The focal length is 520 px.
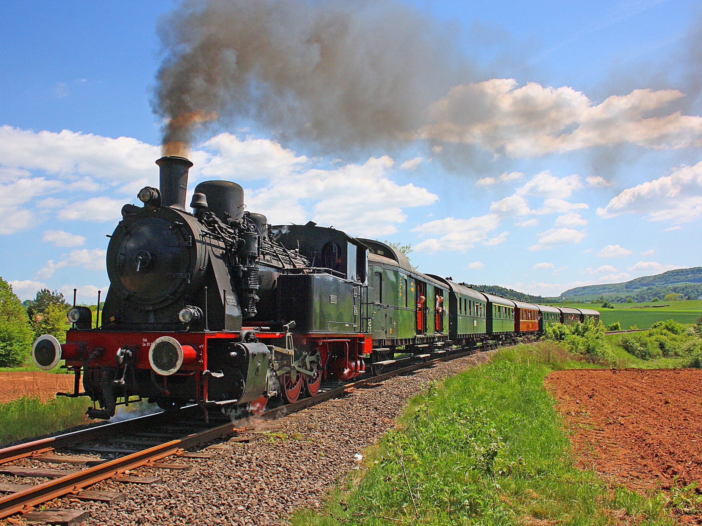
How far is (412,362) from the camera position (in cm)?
1772

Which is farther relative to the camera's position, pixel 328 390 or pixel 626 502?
pixel 328 390

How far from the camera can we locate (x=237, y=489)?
4.48 metres

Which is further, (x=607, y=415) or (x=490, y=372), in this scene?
(x=490, y=372)

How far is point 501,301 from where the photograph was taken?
30.3m

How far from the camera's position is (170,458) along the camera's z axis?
17.5 feet

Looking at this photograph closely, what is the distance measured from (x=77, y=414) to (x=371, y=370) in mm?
7591

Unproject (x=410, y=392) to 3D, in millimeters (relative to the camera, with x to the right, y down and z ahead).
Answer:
(1188, 2605, 10472)

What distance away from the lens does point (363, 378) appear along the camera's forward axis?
42.7 feet

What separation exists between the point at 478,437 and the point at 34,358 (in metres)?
5.41

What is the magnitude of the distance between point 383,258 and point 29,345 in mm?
21532

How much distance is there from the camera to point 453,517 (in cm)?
387

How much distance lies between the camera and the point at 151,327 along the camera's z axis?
678 cm

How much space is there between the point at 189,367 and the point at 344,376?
452 cm

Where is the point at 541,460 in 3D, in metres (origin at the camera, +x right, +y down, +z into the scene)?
(1.91, 1.98, 5.23)

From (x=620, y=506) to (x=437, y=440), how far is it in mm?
2048

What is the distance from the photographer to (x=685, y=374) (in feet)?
47.0

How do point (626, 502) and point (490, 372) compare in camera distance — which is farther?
point (490, 372)

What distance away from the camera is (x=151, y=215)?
690 centimetres

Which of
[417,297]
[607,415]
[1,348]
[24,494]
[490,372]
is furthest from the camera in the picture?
[1,348]

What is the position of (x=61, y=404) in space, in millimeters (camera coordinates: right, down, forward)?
(-4475, 2190, 7922)

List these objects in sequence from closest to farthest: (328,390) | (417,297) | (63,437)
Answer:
1. (63,437)
2. (328,390)
3. (417,297)

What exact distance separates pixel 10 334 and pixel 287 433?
24.2m
